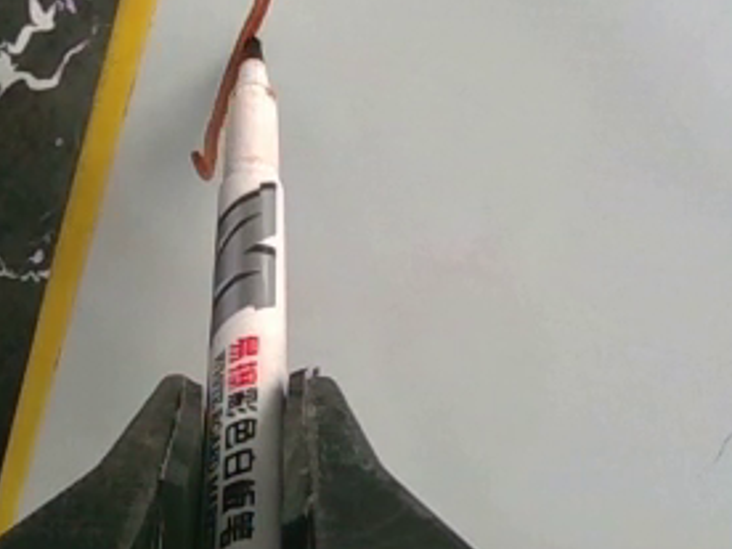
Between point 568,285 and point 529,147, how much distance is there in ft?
0.12

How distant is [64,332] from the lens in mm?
244

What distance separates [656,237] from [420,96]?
59 millimetres

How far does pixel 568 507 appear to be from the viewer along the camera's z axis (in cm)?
28.8

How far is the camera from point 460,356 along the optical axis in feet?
0.83

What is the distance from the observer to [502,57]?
0.21 meters

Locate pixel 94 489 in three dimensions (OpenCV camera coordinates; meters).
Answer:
(-0.025, 0.020, 0.104)

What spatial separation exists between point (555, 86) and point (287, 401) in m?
0.10

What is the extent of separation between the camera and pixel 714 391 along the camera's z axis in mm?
264

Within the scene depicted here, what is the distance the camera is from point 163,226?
0.23m

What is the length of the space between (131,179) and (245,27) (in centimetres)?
4.0

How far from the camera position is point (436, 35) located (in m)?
0.20

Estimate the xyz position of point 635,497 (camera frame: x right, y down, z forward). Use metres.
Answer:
(0.066, 0.055, 0.286)

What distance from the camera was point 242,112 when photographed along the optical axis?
0.18 m

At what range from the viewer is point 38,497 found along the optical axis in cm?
27.6

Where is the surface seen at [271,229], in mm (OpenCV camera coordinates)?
(-13, -6, 162)

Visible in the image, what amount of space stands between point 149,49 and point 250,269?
2.57 inches
